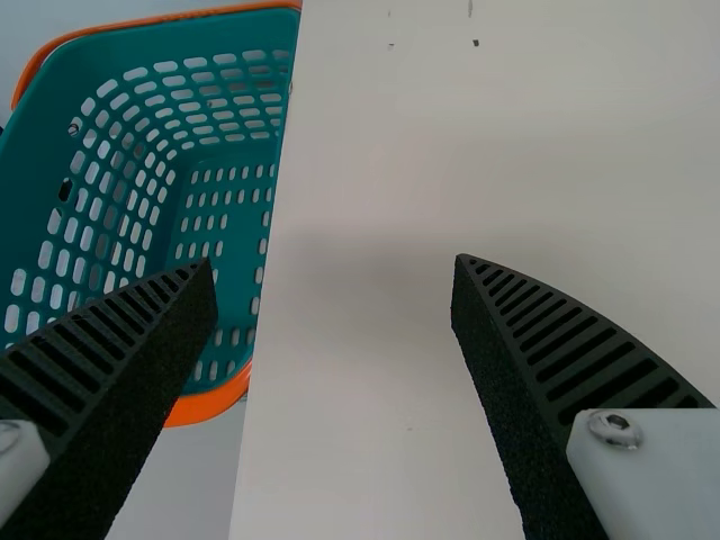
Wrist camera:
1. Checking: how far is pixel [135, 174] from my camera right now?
50.3 centimetres
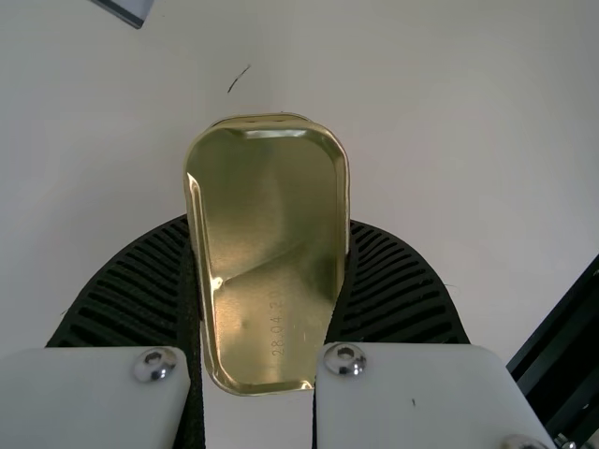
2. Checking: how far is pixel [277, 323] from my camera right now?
11.6 centimetres
